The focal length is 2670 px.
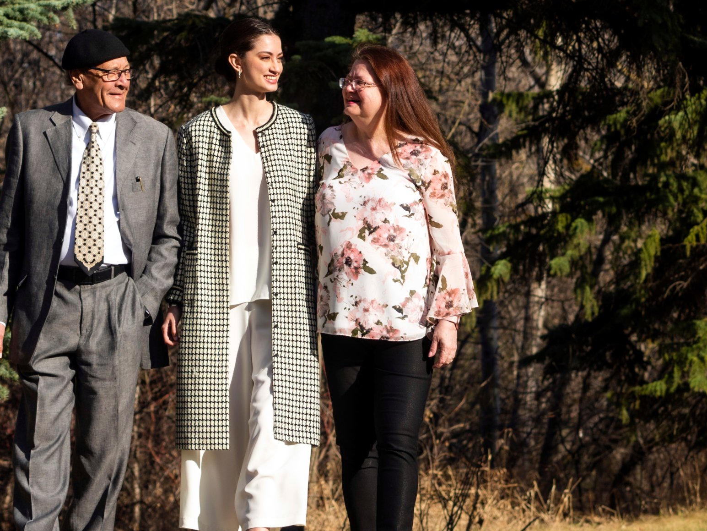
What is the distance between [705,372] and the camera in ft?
72.2

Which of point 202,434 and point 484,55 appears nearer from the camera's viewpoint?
point 202,434

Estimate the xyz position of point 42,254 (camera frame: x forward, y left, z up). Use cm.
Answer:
(874, 102, 3)

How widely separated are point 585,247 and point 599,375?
17.4 m

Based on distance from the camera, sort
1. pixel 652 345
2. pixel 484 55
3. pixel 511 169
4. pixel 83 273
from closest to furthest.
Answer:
pixel 83 273 → pixel 484 55 → pixel 652 345 → pixel 511 169

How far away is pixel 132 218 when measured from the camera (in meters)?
8.91

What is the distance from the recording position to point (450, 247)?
9121mm

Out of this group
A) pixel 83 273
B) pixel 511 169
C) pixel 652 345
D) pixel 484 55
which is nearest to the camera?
pixel 83 273

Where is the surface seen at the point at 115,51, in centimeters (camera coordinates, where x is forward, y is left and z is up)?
(920, 82, 73)

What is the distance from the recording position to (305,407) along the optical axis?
9.00 metres

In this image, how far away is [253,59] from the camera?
9.31 meters

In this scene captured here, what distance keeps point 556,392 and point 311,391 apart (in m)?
27.4

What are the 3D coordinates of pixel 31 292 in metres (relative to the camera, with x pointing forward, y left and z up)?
(8.74, 1.05, -0.09)

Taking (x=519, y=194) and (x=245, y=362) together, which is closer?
(x=245, y=362)

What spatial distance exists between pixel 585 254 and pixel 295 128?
1384 cm

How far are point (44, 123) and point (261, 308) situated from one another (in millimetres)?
970

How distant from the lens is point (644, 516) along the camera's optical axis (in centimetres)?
2473

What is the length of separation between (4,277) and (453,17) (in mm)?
9130

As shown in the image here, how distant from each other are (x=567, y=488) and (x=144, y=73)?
11590 mm

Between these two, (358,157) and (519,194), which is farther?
(519,194)

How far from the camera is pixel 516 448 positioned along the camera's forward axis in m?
35.3

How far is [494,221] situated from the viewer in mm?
37724

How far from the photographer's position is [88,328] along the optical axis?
8.80 meters
